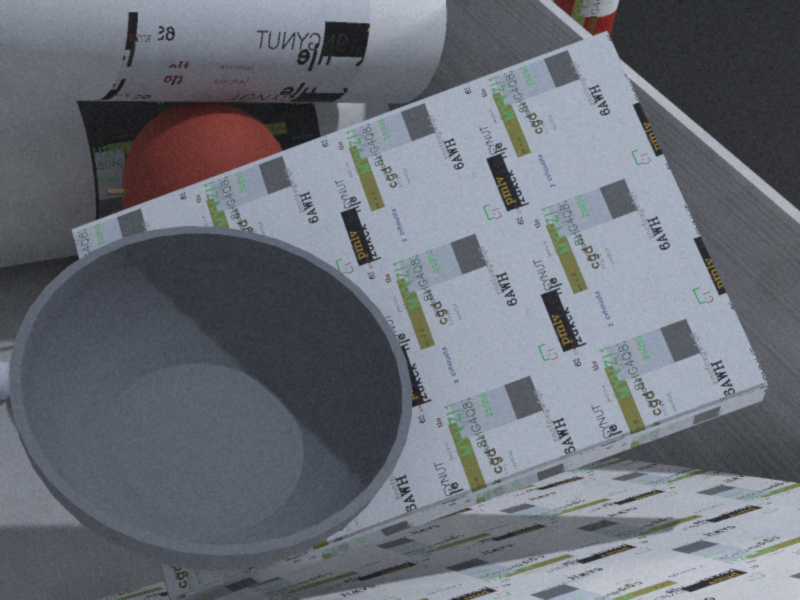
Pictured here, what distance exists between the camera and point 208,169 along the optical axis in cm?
57.1

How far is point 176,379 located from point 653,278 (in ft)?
0.499

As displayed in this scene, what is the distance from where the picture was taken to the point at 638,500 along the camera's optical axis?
0.484 m

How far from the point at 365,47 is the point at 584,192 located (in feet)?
0.608

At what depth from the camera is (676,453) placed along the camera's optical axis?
57.6cm

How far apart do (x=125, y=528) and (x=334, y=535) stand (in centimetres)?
8.3

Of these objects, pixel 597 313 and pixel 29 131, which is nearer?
pixel 597 313

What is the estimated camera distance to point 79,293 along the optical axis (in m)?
0.412

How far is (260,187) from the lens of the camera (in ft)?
1.522

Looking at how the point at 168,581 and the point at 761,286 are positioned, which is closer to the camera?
the point at 168,581

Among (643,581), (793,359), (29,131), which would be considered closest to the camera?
(643,581)

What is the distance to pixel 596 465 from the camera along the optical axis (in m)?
0.556

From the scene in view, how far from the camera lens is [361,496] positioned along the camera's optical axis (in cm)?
37.7

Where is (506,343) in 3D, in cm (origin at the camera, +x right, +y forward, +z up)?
(3.3, 43.3, -1.4)

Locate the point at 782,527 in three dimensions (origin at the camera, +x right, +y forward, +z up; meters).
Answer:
(0.115, 0.418, -0.069)

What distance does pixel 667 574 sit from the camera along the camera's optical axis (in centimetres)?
38.9

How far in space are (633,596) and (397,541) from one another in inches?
4.96
